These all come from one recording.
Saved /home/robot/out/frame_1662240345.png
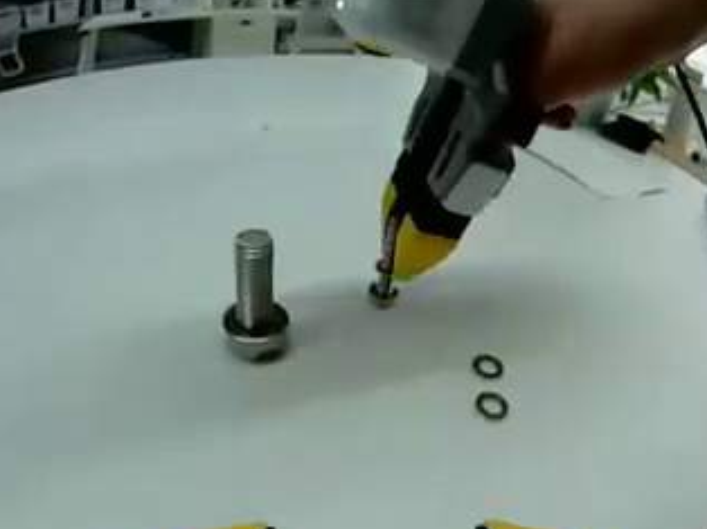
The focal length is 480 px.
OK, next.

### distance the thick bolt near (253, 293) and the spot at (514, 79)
About 158 mm.

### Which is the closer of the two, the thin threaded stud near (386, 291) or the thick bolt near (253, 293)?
The thick bolt.

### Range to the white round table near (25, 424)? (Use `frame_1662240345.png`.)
About 189 mm.

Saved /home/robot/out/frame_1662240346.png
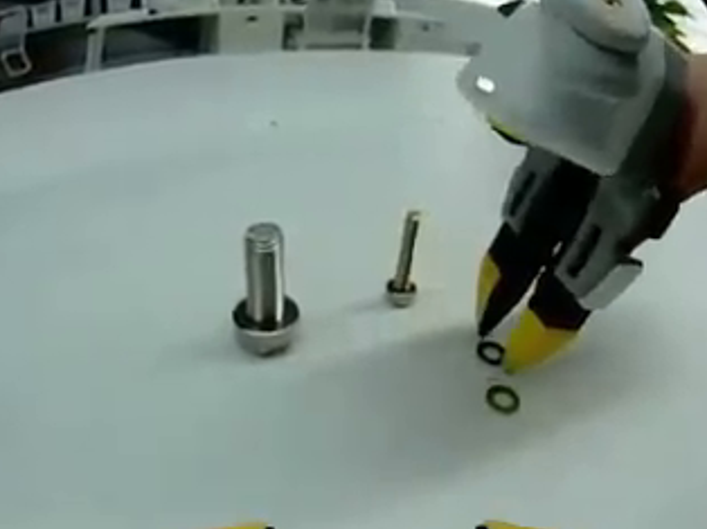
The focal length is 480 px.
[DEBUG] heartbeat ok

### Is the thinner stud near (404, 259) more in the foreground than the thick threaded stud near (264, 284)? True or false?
False.

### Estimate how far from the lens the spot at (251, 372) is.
About 237 mm.

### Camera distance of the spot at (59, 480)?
About 169 mm.

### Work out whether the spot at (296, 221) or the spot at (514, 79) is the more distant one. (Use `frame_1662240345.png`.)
The spot at (296, 221).

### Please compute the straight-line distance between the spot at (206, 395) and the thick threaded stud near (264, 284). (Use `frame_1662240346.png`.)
About 62 mm.

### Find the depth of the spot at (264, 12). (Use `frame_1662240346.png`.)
About 2677 mm.

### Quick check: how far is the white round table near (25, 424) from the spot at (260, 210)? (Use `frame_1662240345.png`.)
About 248 mm.

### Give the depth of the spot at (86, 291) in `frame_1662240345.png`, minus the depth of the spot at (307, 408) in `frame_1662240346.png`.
57 mm.

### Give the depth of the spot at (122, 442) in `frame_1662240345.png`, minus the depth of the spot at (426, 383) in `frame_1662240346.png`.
-50 mm.

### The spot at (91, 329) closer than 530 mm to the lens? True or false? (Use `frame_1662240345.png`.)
True.

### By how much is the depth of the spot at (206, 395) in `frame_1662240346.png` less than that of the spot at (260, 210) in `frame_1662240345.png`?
164 mm.

